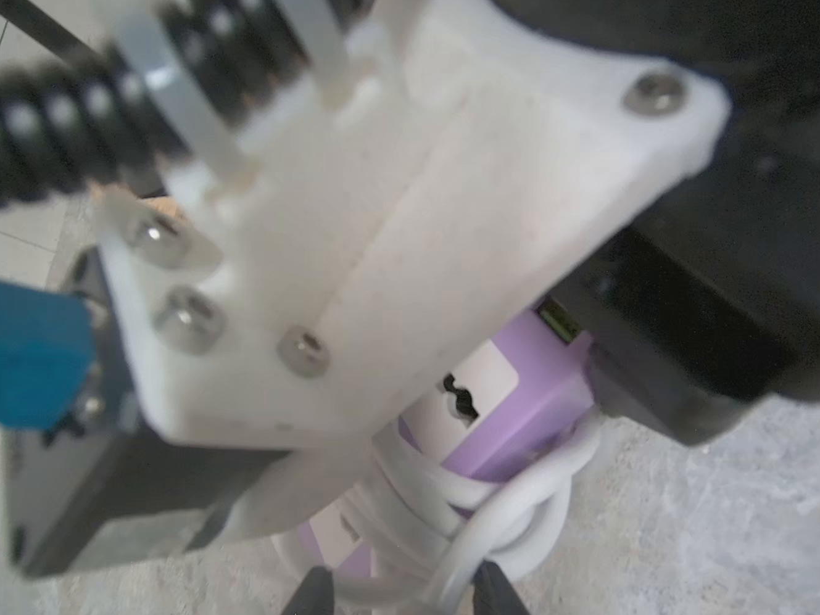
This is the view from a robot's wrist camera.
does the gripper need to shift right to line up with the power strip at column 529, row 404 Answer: yes
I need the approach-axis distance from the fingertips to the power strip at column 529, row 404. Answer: The power strip at column 529, row 404: 18 mm.
